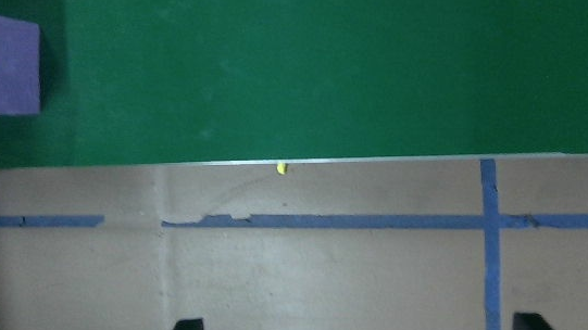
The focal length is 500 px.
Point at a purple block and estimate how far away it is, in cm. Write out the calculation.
Position in the image: (2, 42)
Opposite edges: (3, 17), (3, 114)
Size in pixels = 114 - 17 = 97 px
True size ~ 6.0 cm
Depth = focal length * true size / size in pixels = 500 * 6.0 / 97 = 30.9 cm
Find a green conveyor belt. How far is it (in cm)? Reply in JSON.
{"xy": [432, 20], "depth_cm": 27.8}
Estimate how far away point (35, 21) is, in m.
0.329
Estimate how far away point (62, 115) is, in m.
0.330
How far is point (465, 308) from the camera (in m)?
0.357
